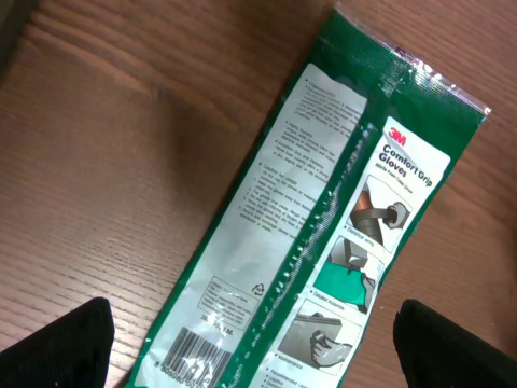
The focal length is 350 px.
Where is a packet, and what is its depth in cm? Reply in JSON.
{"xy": [260, 327], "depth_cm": 22.5}
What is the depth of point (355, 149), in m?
0.240
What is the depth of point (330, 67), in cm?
24.5
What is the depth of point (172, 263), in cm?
23.3
